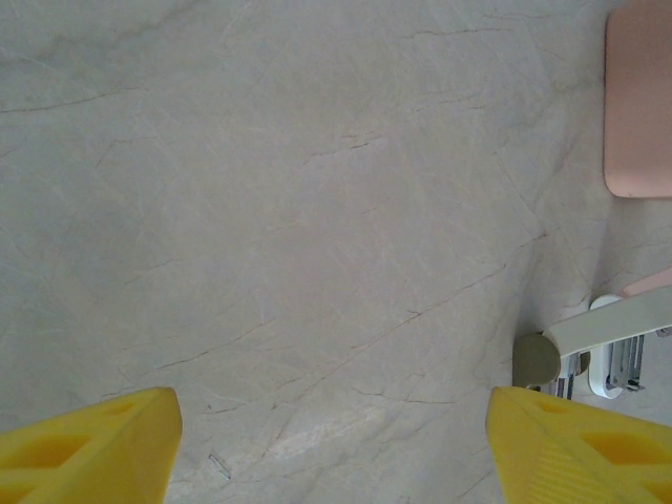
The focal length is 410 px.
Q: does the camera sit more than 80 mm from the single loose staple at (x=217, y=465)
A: Yes
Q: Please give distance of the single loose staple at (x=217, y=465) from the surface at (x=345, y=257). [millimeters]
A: Roughly 92 mm
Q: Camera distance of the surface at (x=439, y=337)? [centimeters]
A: Roughly 20 cm
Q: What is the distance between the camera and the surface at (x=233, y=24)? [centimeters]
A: Roughly 15 cm
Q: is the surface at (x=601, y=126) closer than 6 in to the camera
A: No
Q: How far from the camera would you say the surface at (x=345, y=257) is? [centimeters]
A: Roughly 17 cm
